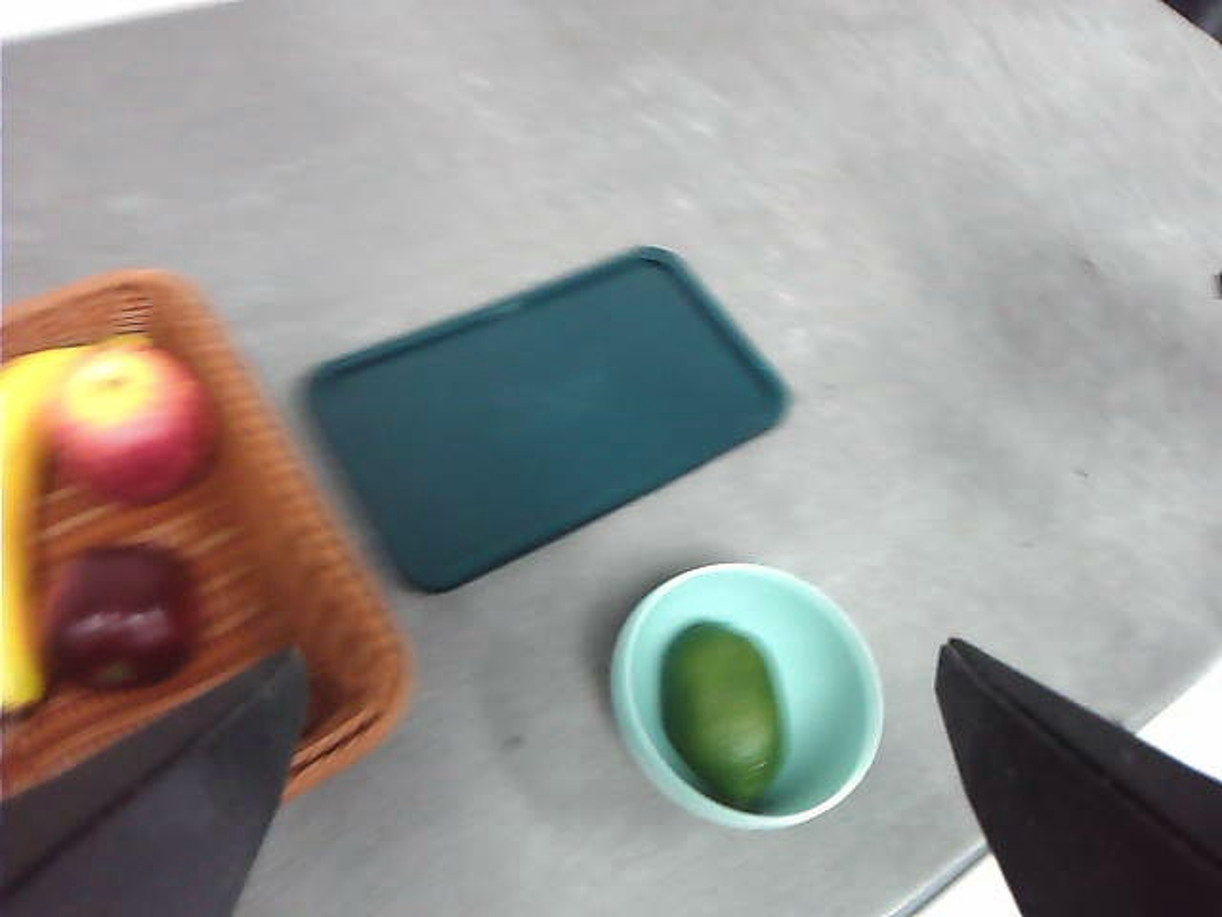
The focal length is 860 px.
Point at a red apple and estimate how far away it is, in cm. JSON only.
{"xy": [134, 421], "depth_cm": 40.5}
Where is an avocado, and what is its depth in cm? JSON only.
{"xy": [718, 696], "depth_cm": 40.0}
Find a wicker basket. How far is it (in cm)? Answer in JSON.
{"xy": [281, 581], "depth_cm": 43.0}
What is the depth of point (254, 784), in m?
0.108
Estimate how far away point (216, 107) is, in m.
0.628
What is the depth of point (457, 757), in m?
0.414
